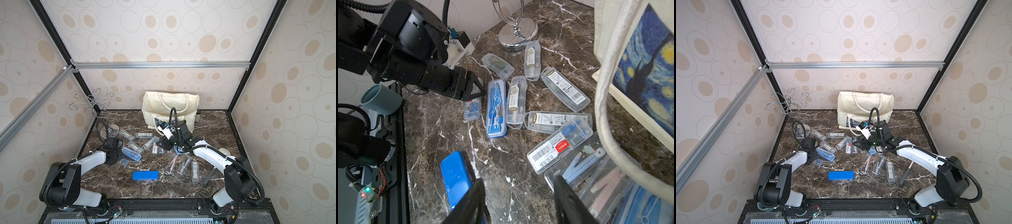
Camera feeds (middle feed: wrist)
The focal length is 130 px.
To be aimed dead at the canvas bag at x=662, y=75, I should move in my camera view up.
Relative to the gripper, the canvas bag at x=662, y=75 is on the right.
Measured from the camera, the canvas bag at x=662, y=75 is 6.0 inches away.
